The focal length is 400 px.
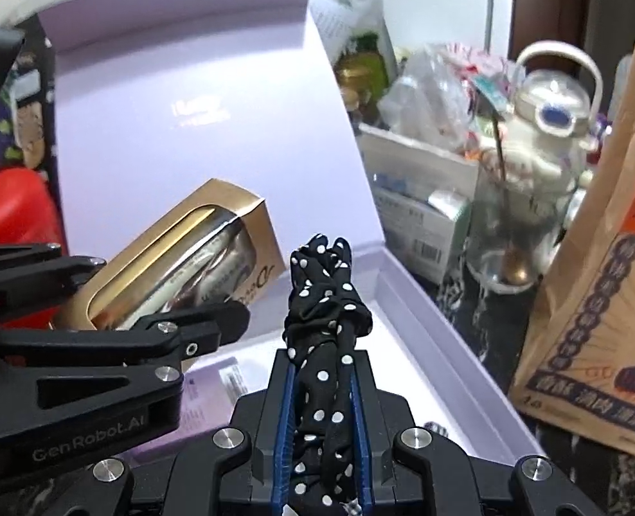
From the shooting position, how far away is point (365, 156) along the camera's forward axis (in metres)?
0.34

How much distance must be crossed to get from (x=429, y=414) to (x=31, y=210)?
289mm

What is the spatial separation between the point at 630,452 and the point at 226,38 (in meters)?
0.43

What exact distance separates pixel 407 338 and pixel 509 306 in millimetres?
107

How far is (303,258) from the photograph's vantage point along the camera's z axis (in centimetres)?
13.2

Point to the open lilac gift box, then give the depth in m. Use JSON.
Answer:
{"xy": [465, 364], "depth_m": 0.214}

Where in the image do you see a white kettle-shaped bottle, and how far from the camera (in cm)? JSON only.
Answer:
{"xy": [555, 126], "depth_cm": 30.1}

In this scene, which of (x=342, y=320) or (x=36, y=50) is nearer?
(x=342, y=320)

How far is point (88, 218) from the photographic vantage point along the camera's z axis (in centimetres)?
24.0

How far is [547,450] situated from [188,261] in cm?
24.6

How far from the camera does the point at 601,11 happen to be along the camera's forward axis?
6.937 feet

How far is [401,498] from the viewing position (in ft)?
0.21

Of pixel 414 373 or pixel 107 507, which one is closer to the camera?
pixel 107 507

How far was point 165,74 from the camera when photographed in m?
0.26

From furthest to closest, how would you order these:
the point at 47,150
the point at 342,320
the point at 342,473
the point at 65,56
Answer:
the point at 47,150 > the point at 65,56 > the point at 342,320 > the point at 342,473

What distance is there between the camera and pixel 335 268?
130mm

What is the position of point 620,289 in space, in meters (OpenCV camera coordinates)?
(0.149, 0.016, 0.152)

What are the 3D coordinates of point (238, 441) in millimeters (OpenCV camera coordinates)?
(-17, 39, 76)

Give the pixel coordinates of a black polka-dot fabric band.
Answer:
(324, 364)

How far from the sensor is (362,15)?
41.1 cm
